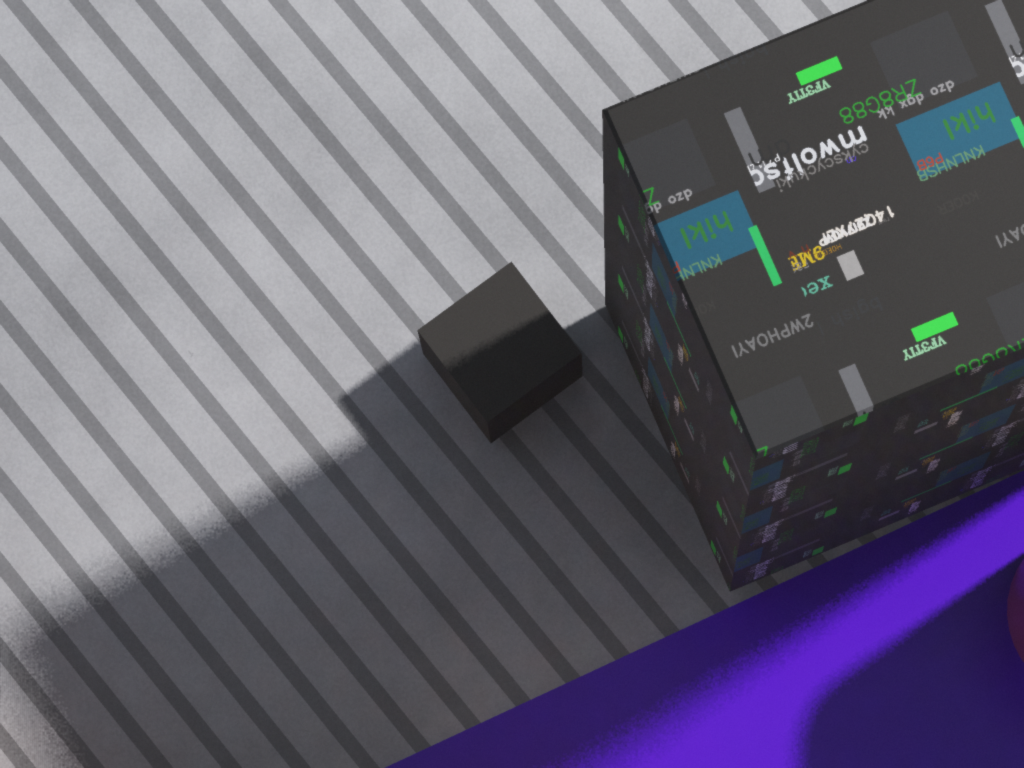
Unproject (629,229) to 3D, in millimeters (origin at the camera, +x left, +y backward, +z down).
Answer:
(-23, -774, -31)

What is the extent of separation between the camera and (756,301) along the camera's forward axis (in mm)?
724

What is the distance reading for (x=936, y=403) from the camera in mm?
743

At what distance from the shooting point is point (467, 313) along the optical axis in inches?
34.43

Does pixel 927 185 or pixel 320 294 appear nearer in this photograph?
pixel 927 185

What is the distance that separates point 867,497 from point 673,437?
5.6 cm

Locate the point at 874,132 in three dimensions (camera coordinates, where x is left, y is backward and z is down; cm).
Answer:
(-6.8, -73.0, -4.7)

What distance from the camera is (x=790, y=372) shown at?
721mm

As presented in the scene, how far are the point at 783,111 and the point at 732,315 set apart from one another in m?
0.04

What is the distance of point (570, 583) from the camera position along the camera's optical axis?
0.89m

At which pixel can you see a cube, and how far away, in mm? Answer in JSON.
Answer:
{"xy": [501, 352], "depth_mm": 873}

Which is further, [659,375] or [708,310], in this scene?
[659,375]

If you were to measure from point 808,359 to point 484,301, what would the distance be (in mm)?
166

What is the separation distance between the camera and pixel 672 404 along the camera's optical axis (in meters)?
0.84

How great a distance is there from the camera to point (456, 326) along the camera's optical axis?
874mm

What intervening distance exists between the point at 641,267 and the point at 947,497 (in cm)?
13.5

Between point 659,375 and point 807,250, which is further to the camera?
point 659,375

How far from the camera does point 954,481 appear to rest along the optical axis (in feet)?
2.83
